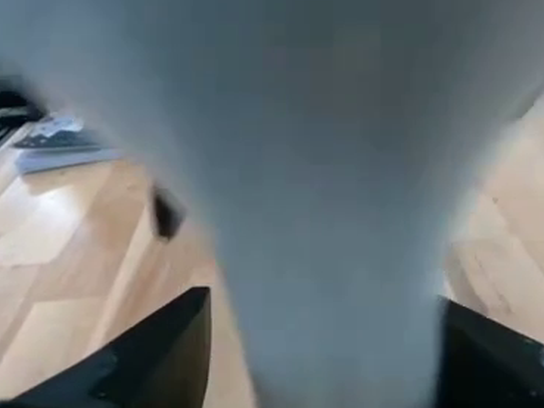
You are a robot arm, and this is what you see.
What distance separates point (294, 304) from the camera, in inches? about 2.7 in
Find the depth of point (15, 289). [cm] about 27.2 cm
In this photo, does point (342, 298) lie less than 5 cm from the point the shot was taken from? no
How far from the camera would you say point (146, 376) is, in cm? about 6.3 cm
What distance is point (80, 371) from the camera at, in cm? about 6.3 cm
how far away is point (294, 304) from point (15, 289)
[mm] about 257 mm
